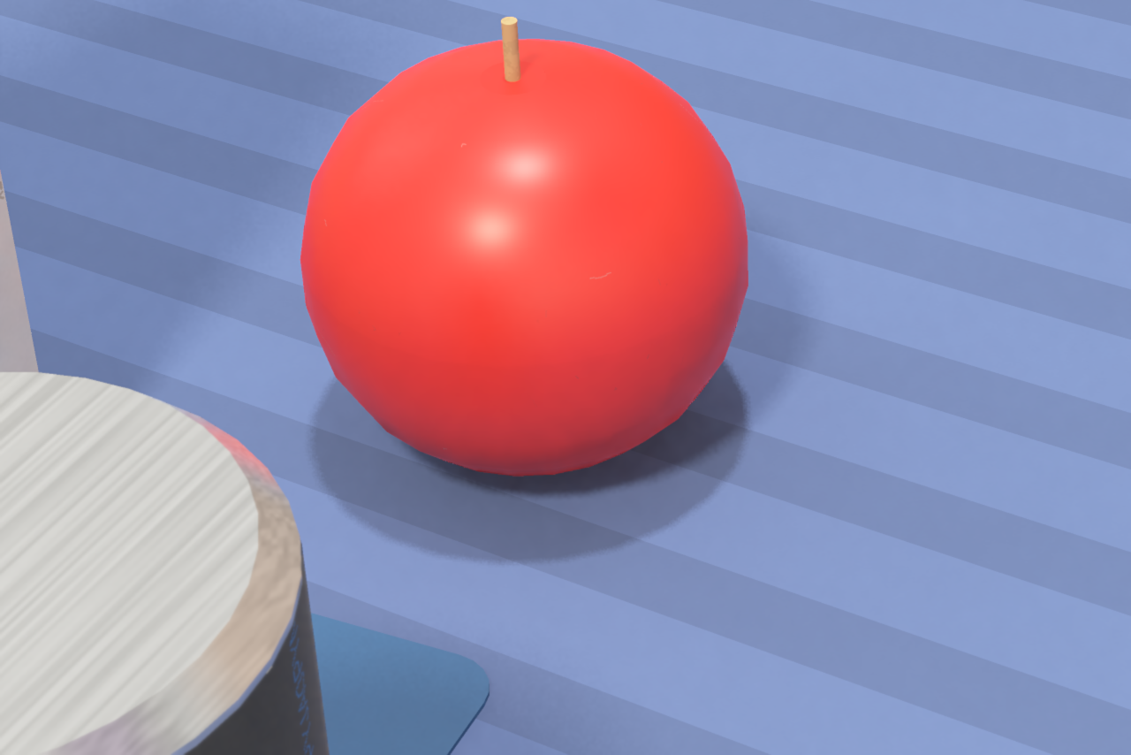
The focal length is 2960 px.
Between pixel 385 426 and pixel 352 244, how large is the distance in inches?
1.36

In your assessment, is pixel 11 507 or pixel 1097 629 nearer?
pixel 11 507

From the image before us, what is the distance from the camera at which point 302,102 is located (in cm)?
59.3

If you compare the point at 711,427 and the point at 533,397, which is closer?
the point at 533,397

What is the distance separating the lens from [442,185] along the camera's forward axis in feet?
1.481

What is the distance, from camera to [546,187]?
44.9 cm

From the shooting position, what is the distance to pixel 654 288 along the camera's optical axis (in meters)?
0.454

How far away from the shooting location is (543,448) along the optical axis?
1.526 feet

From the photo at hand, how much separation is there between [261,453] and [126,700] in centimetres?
21.5

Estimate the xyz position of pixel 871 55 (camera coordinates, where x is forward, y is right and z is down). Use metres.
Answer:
(0.597, 0.062, -0.065)

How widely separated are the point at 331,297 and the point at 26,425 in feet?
0.477

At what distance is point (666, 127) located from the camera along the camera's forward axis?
1.521ft

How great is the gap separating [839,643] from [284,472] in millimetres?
101

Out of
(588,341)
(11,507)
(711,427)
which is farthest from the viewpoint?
(711,427)

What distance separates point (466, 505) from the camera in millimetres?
486

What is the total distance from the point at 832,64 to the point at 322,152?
10.4 cm

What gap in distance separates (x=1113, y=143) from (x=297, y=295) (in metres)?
0.159

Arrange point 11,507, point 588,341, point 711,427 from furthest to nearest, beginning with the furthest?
point 711,427 → point 588,341 → point 11,507

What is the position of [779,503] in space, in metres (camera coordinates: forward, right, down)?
(0.482, 0.035, 0.020)

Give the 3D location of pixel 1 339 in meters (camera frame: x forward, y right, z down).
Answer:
(0.468, -0.089, -0.006)

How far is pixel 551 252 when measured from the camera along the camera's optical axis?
44.8cm

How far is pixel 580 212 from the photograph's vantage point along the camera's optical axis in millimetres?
449
